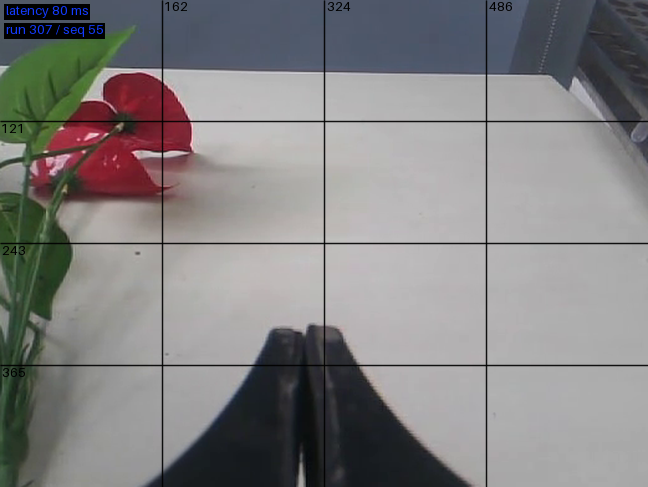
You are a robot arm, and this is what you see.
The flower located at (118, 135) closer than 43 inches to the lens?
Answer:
yes
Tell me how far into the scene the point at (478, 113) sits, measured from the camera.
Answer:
Around 24.1 inches.
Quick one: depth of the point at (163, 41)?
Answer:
The depth is 37.2 inches.
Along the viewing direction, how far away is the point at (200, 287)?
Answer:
Depth: 15.4 inches.
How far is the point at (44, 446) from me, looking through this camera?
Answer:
Maybe 11.8 inches.
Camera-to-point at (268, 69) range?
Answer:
About 39.8 inches from the camera.
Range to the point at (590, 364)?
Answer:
I'd estimate 14.4 inches.
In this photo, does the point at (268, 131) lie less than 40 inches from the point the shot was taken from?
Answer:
yes
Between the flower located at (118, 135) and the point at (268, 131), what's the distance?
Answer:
It comes to 6.0 inches.
